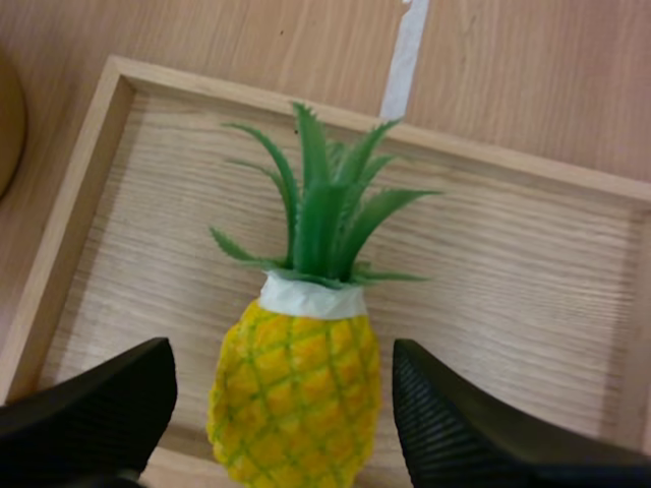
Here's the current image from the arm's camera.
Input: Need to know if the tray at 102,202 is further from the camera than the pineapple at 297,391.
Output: yes
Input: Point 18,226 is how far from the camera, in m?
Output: 0.190 meters
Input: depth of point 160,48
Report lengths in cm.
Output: 20.1 centimeters
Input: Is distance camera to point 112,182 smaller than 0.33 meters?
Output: yes
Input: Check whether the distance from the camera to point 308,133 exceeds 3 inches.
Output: yes
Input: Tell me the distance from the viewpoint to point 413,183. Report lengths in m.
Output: 0.180 meters
